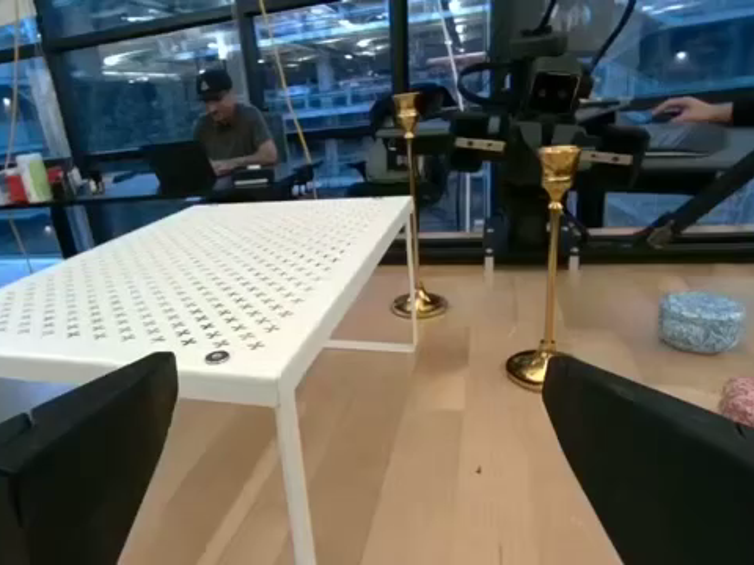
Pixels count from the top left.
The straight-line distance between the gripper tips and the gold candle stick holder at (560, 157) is 40 cm.
